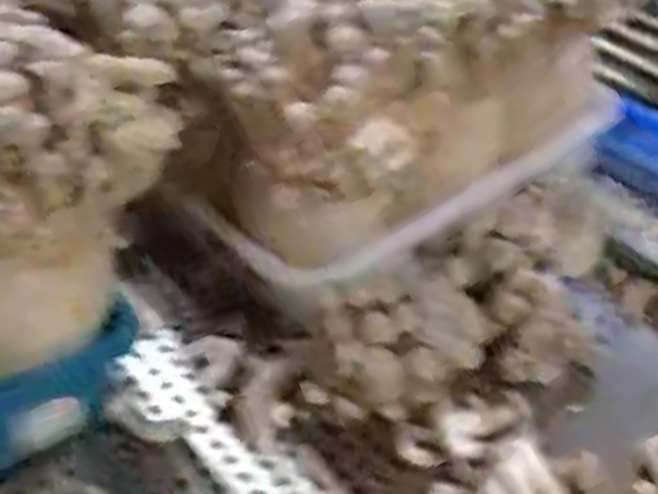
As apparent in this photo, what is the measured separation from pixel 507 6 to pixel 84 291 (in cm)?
41.2

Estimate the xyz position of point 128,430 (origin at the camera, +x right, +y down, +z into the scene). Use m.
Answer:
(-0.156, 0.142, 0.797)

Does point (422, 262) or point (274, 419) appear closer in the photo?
point (274, 419)

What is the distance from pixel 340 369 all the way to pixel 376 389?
0.034 meters

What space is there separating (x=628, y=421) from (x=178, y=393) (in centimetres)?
38.0

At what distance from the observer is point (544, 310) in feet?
2.773

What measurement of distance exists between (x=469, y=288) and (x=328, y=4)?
0.861 feet

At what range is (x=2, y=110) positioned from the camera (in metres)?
0.631

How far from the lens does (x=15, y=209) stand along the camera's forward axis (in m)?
0.653

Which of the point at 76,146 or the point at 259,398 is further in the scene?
the point at 259,398

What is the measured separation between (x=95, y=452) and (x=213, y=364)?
12.7 centimetres

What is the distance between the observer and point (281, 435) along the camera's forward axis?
807mm

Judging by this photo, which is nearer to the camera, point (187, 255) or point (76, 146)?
point (76, 146)

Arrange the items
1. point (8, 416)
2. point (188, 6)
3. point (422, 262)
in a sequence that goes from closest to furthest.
point (8, 416)
point (188, 6)
point (422, 262)

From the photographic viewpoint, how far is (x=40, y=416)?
759 mm

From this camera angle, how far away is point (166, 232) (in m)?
0.932

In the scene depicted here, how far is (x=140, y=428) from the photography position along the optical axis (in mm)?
800

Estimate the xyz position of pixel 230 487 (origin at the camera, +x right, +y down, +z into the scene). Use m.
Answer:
(-0.074, 0.181, 0.772)

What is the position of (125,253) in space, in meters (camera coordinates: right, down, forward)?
(-0.189, 0.005, 0.936)

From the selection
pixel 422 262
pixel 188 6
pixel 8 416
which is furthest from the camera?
pixel 422 262

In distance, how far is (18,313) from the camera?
0.706m

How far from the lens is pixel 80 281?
729 millimetres

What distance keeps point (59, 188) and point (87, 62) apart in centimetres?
9.5
